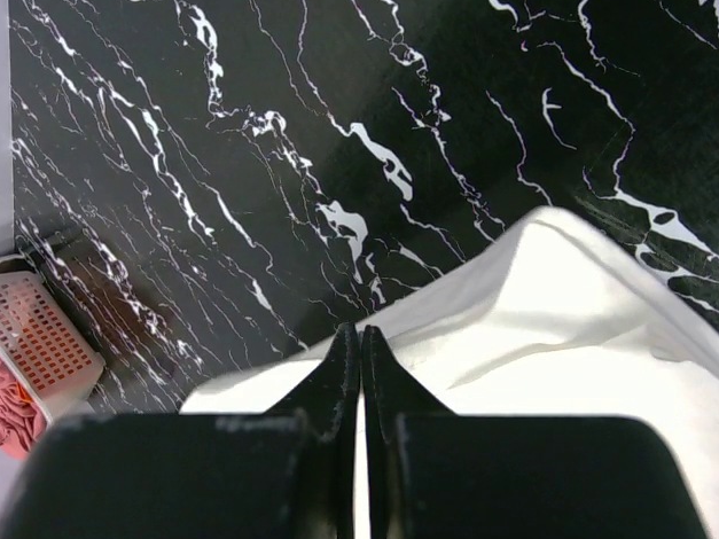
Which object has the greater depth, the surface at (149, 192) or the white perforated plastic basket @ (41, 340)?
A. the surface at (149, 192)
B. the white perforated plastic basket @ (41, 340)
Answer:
B
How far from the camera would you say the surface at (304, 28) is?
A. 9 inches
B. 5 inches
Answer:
A
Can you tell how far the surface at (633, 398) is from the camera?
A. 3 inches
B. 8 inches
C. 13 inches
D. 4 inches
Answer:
B
